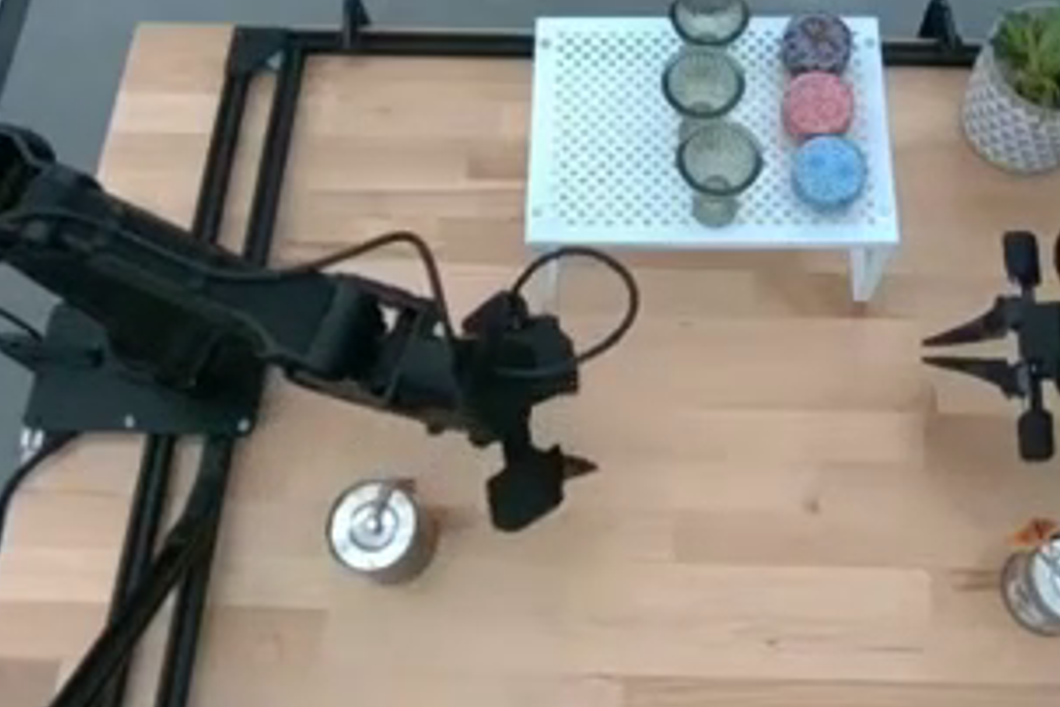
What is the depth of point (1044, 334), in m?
0.853
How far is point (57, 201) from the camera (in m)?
0.669
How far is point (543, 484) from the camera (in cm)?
80.5
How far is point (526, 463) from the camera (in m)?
0.814
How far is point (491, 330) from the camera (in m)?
0.892
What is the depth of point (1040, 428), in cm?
88.8
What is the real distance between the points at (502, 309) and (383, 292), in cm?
14.8
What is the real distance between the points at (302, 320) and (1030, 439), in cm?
56.1
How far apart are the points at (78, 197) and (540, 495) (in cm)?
36.1
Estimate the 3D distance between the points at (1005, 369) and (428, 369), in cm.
47.5
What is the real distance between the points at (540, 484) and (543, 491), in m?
0.006
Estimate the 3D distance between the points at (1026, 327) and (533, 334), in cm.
37.9
